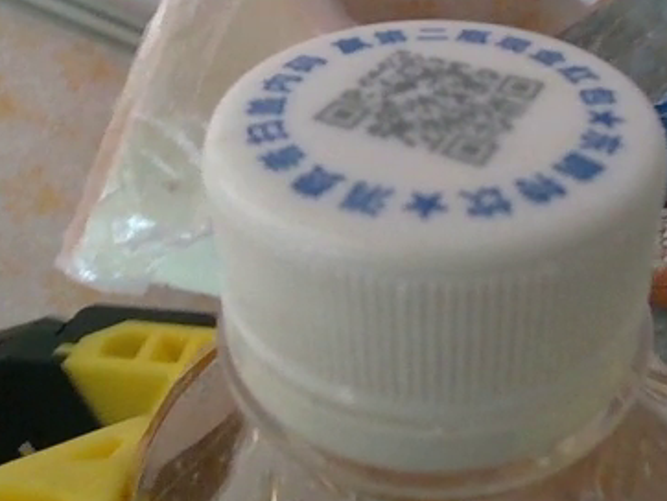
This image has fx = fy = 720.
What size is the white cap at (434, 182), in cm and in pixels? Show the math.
Real size ~ 4.8 cm
Opposite edges: (434, 23), (434, 470)
Apparent size = 470 - 23 = 447 px
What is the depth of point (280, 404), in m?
0.066
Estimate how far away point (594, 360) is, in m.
0.065
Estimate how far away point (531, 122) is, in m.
0.067
